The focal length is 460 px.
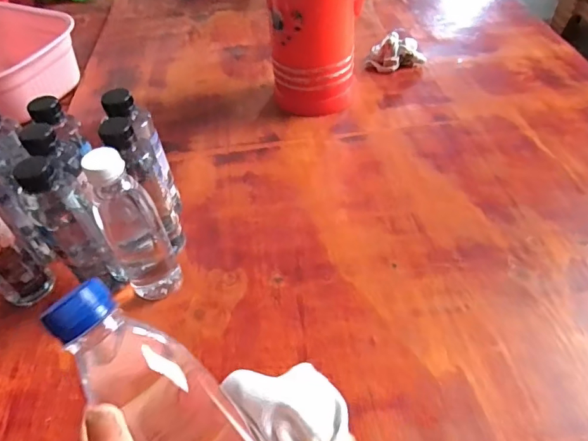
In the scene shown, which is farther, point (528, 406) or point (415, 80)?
point (415, 80)

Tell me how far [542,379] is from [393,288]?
162 mm

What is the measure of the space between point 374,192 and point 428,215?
75mm

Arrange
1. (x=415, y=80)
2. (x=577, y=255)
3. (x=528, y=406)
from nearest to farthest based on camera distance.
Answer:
1. (x=528, y=406)
2. (x=577, y=255)
3. (x=415, y=80)

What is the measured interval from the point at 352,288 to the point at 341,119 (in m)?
0.320

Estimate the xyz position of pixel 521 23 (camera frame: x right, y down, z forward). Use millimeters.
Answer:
(445, -385, 891)

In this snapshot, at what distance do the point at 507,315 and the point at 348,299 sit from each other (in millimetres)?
163

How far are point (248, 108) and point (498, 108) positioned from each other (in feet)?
1.304

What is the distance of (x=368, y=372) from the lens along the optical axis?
438 millimetres

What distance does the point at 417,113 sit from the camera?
2.361 feet

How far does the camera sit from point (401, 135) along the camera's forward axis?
684mm

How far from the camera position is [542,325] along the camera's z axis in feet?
1.502

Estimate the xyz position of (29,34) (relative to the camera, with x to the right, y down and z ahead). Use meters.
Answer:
(-0.549, -0.386, 0.958)

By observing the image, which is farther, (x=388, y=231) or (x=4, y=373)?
(x=388, y=231)

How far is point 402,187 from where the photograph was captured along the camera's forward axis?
1.984 feet

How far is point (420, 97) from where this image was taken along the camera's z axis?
750 mm

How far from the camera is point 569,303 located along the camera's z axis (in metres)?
0.473

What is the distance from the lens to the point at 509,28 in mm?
875

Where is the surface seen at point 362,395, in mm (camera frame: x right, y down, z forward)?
(64, 161, 423)

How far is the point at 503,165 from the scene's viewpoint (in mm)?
626

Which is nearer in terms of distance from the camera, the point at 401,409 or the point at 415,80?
the point at 401,409

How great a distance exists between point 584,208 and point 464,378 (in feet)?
0.935

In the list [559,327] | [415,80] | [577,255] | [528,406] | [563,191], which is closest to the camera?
[528,406]
